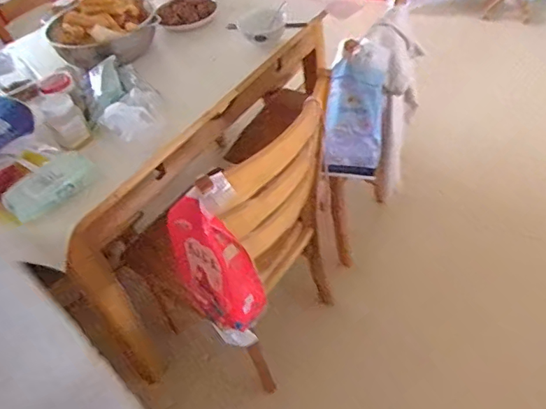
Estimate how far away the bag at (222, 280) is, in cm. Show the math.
Edges: (167, 226), (257, 340)
Real size: about 27.7 cm
Apparent size = sqrt((257 - 167)^2 + (340 - 226)^2) = 145 px
Focal length: about 480 px
Distance = focal length * real size / apparent size = 480 * 27.7 / 145 = 91.7 cm
